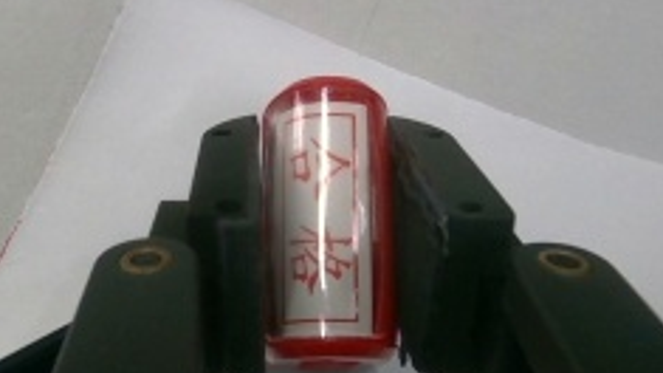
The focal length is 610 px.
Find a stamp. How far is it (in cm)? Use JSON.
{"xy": [325, 230], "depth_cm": 10.1}
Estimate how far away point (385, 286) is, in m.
0.101
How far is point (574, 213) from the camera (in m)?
0.140
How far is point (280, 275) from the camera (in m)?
0.102
